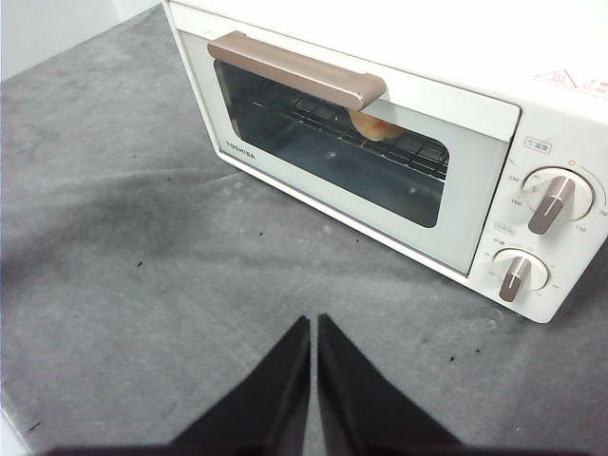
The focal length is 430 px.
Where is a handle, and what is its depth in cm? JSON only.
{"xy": [349, 89], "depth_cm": 25.4}
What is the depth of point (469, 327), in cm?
35.3
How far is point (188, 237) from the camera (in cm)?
44.4
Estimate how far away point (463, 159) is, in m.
0.26
